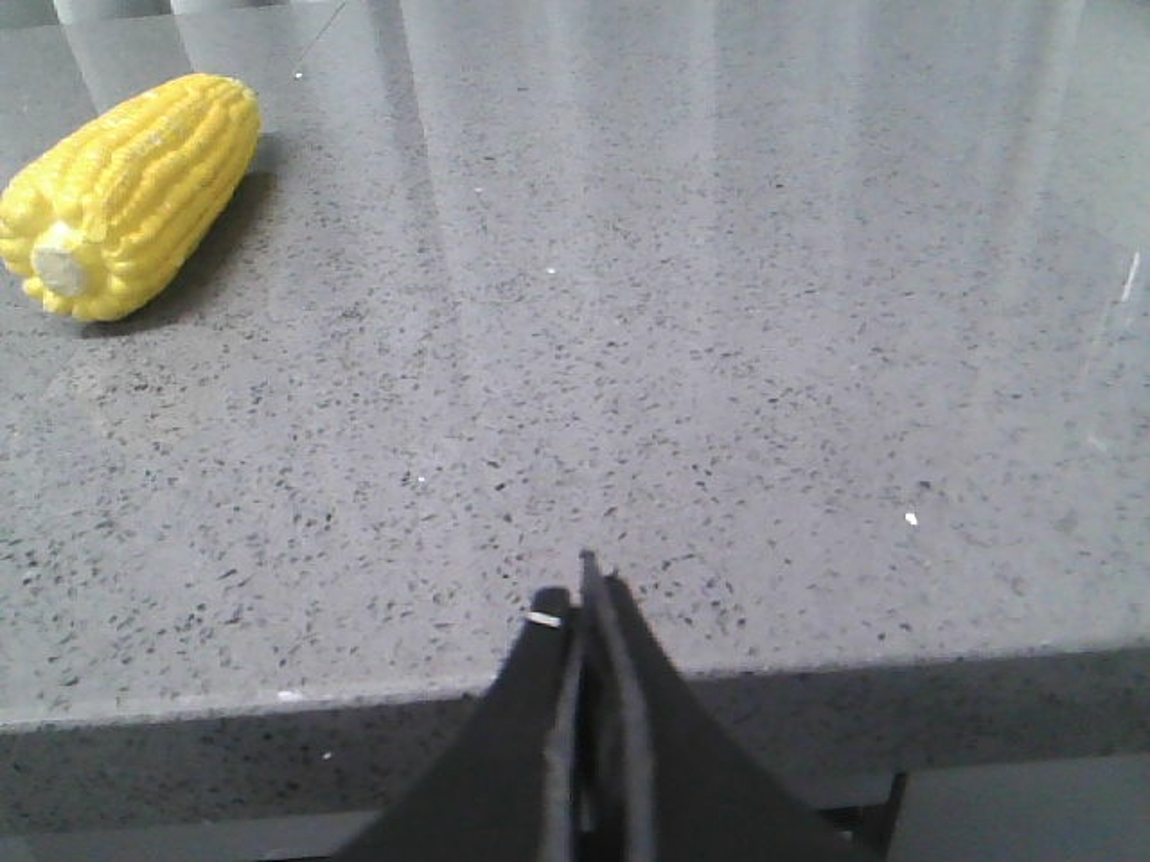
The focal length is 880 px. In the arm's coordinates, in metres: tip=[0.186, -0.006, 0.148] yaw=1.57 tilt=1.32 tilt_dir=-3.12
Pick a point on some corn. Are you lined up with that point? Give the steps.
Corn: pixel (101, 219)
Spot straight below the gripper: (621, 834)
Error right in the picture ≈ -0.141 m
Error up in the picture ≈ 0.169 m
Picture right, in the arm's axes = (cos(yaw), sin(yaw)) = (cos(1.57), sin(1.57)) = (0.001, 1.000)
Picture up, in the arm's axes = (-sin(yaw), cos(yaw)) = (-1.000, 0.001)
Move = error right * picture right + error up * picture up = -0.141 * (0.001, 1.000) + 0.169 * (-1.000, 0.001) = (-0.169, -0.141) m
Goal = tip + move = (0.186, -0.006) + (-0.169, -0.141) = (0.017, -0.147) m
Length of the move = sqrt((-0.169)^2 + (-0.141)^2) = 0.220 m
Lined up (within 0.02 m)? 0.220 >= 0.02, so no
